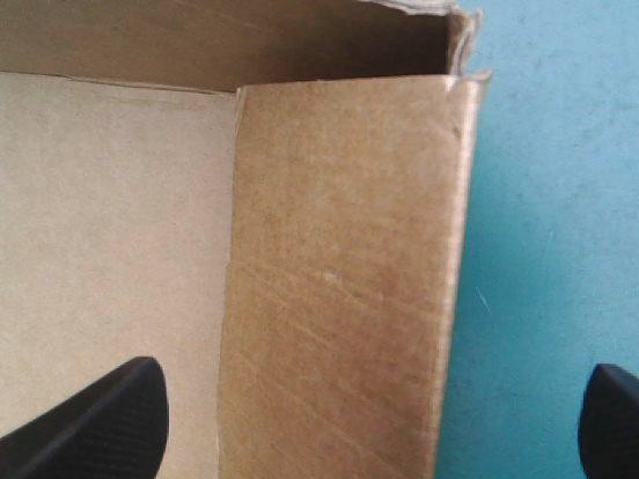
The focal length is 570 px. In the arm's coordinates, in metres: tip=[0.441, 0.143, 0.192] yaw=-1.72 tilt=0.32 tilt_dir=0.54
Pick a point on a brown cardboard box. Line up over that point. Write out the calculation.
Brown cardboard box: pixel (101, 248)
Going straight down, the gripper lands at: (427, 302)
Error right in the picture ≈ -0.141 m
Error up in the picture ≈ 0.016 m
Picture right, in the arm's axes = (cos(yaw), sin(yaw)) = (cos(-1.72), sin(-1.72)) = (-0.149, -0.989)
Picture up, in the arm's axes = (-sin(yaw), cos(yaw)) = (0.989, -0.149)
Move = error right × picture right + error up × picture up = -0.141 × (-0.149, -0.989) + 0.016 × (0.989, -0.149) = (0.037, 0.137) m
Goal = tip + move = (0.441, 0.143) + (0.037, 0.137) = (0.478, 0.280) m
Length of the move = √(0.037² + 0.137²) = 0.142 m
Lined up before moving (within 0.02 m)? 0.142 ≥ 0.02, so no
